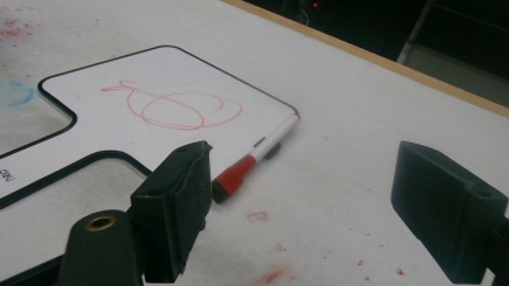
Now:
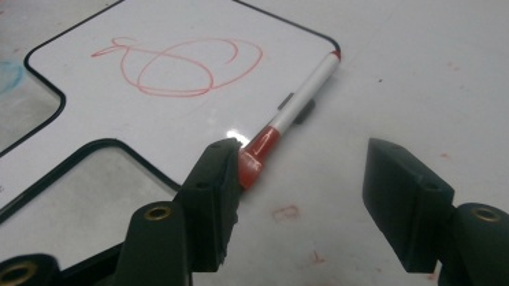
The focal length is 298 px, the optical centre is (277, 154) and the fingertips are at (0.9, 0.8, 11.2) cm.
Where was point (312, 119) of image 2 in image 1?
[278, 157]
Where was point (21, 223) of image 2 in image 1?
[28, 207]
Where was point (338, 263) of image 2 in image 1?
[296, 252]
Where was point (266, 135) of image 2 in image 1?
[247, 159]
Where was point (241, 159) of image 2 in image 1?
[227, 171]
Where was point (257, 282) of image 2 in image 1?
[235, 261]
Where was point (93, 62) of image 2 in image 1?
[102, 94]
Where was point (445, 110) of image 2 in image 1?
[370, 162]
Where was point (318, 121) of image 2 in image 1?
[282, 158]
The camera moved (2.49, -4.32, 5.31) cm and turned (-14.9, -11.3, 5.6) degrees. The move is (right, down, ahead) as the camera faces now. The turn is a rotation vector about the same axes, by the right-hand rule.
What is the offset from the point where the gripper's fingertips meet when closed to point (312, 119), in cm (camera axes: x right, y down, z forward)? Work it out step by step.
Same point in image 1: (278, 157)
Lens distortion: small
Without the rotation = (278, 157) rotated by (14.9, 11.3, -5.6) degrees = (335, 74)
Disparity in y = 74 − 119 = -45 px
Pixels from centre = 74 − 154 = -80 px
Depth = (focal length × move down − pixels from centre × move ahead) / disparity = (298 × (-4.32) − (-80) × 5.31) / (-45) = (-1287.36 − (-424.8)) / (-45) = -862.56 / (-45) = 19.2 cm
Right of the camera = (x − centre x) × depth / focal length = (312 − 277) × 19.2 / 298 = 2.3 cm
Down from the camera = (y − centre y) × depth / focal length = (119 − 154) × 19.2 / 298 = -2.3 cm
Offset = (right, down, depth) − fingertips = (2.3, -2.3, 19.2) − (0.9, 0.8, 11.2) = (1.4, -3.1, 8.0) cm
Between the fingers? no
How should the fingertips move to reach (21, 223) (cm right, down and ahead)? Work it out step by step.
Same point in image 1: (28, 207)
Lens distortion: small
Without the rotation = (28, 207) rotated by (14.9, 11.3, -5.6) degrees = (120, 145)
Disparity in x = 120 − 21 = 99 px
Pixels from centre = 120 − 277 = -157 px
Depth = (focal length × move right − pixels from centre × move ahead) / disparity = (298 × 2.49 − (-157) × 5.31) / 99 = (742.02 − (-833.67)) / 99 = 1575.69 / 99 = 15.9 cm
Right of the camera ≈ -13.8 cm
Down from the camera ≈ 3.8 cm
Offset = (right, down, depth) − fingertips = (-13.8, 3.8, 15.9) − (0.9, 0.8, 11.2) = (-14.7, 3.0, 4.7) cm
Between the fingers? no
